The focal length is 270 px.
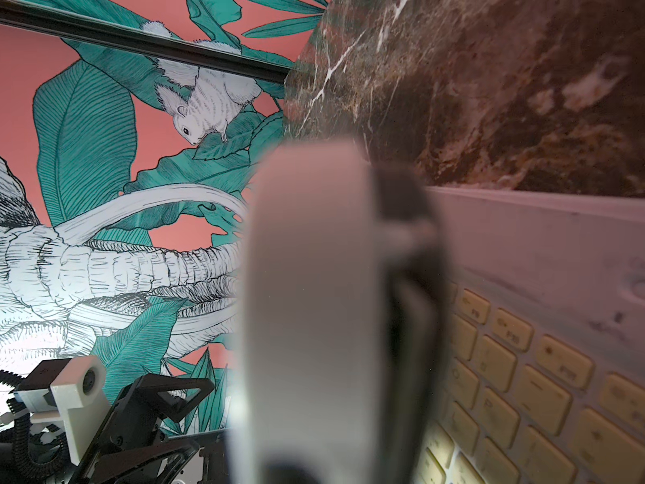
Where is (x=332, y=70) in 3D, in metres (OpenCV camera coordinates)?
(0.012, -0.193, 0.335)

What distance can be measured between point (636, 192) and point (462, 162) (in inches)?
2.72

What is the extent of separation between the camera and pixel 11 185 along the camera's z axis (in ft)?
1.88

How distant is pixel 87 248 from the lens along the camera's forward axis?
641 mm

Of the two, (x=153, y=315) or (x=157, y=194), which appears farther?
(x=153, y=315)

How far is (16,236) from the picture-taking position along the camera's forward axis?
0.59 meters

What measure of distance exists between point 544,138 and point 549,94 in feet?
0.05

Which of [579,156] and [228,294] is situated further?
[228,294]

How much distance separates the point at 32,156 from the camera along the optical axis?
577 millimetres

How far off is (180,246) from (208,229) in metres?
0.08

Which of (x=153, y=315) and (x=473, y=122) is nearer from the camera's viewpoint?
(x=473, y=122)

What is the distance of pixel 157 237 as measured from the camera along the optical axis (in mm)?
683

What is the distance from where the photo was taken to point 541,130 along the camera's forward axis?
0.11 metres

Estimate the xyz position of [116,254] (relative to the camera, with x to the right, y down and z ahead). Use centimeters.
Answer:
(-51.1, 3.0, 66.2)

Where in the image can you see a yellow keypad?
(559, 366)

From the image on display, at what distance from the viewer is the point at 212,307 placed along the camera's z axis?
2.500 ft

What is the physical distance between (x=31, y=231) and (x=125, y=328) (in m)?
0.29

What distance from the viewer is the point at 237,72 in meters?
0.66
